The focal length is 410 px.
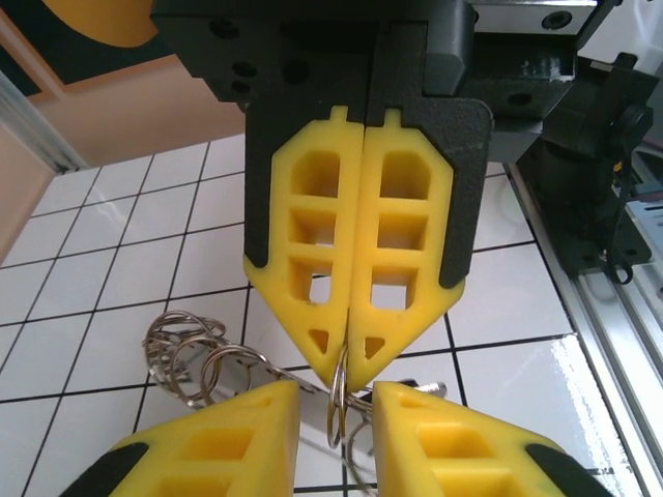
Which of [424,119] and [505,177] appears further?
[505,177]

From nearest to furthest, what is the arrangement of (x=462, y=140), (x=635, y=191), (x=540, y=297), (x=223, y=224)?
1. (x=462, y=140)
2. (x=540, y=297)
3. (x=635, y=191)
4. (x=223, y=224)

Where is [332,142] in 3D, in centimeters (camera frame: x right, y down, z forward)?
(0.1, -2.3, 8.8)

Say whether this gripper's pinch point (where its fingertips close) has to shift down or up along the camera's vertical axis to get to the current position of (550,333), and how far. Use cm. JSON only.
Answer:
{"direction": "down", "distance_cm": 3.6}

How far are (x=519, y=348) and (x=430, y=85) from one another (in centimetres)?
31.4

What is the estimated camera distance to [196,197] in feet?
1.875

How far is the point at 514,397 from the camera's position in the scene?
0.319 m

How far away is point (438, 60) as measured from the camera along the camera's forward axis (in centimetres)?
8.2

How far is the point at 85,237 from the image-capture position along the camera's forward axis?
57.9 cm

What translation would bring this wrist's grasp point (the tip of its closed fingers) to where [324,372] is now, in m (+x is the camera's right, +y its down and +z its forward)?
(-0.003, -0.006, 0.003)

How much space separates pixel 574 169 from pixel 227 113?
543 millimetres

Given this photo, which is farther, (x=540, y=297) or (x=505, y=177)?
(x=505, y=177)

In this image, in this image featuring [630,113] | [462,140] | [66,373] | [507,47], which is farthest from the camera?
[66,373]

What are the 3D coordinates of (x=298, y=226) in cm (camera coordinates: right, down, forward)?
(-0.7, -0.6, 9.8)

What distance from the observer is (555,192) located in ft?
1.294

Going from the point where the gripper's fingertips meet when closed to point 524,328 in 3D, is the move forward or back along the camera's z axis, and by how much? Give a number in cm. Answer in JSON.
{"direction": "forward", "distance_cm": 25.5}

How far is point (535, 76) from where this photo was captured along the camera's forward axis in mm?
104

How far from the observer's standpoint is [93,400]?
1.351 ft

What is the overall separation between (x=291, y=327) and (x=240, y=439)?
2.9cm

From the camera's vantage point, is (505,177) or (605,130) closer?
(605,130)

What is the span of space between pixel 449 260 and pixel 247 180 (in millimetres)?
48

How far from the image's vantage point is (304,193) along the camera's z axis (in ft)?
0.326

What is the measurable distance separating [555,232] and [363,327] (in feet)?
1.190

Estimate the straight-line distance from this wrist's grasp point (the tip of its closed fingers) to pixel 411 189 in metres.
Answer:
0.053

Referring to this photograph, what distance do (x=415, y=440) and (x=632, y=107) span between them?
340 mm

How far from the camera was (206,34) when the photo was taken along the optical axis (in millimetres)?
93

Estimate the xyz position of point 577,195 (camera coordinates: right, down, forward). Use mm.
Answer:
(235, -53, 385)
